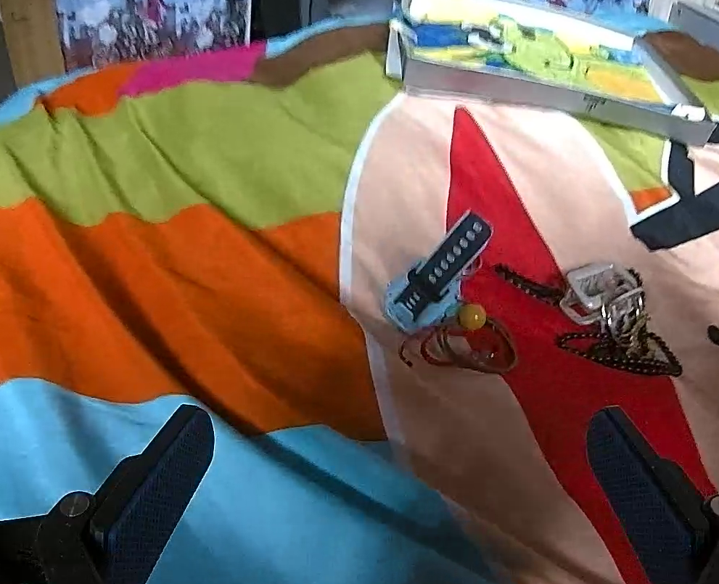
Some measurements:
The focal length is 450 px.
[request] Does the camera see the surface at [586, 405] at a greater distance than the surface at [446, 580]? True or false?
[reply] true
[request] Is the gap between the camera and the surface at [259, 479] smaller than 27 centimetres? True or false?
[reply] true
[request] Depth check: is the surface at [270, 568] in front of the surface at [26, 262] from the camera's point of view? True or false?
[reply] true
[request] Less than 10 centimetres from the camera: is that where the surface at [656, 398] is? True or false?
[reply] false
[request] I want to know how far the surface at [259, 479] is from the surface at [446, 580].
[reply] 9.6 centimetres
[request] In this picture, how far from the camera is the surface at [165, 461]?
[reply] 8.3 centimetres
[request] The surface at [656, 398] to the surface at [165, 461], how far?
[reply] 27.8 centimetres
